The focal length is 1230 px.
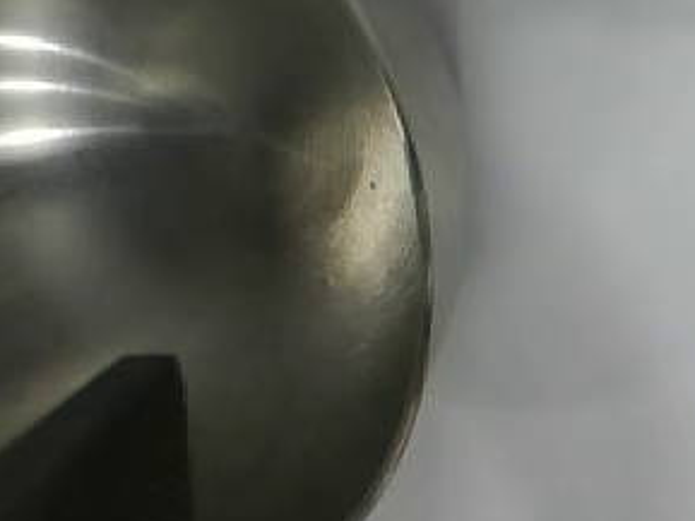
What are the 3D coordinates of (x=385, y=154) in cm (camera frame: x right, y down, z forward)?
(1.0, -2.9, 34.2)

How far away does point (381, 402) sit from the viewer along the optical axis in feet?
1.07

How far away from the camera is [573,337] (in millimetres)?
341

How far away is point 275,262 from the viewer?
0.37 m

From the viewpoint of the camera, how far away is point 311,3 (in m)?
0.34

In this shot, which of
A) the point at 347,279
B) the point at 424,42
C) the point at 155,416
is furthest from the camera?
the point at 347,279

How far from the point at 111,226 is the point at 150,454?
286 mm

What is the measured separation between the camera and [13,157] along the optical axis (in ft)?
1.28

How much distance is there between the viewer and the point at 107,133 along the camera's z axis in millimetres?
388

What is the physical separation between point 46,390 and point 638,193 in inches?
7.11

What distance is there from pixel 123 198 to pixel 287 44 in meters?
0.08

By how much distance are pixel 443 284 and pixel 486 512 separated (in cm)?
11.3

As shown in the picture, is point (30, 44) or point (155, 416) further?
point (30, 44)

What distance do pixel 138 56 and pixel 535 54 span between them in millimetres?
124

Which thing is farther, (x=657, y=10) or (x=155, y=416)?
(x=657, y=10)

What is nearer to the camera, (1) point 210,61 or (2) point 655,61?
(2) point 655,61

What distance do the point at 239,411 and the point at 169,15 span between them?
0.12 metres

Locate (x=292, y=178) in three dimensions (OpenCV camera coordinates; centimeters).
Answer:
(-1.6, -2.4, 36.2)

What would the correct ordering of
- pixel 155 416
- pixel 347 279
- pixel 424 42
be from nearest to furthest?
1. pixel 155 416
2. pixel 424 42
3. pixel 347 279

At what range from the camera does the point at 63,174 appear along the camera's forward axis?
0.40 meters

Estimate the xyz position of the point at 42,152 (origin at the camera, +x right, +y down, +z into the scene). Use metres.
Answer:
(-0.093, -0.034, 0.392)

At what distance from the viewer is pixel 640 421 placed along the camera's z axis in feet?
1.11

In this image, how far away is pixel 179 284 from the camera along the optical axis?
38.8cm
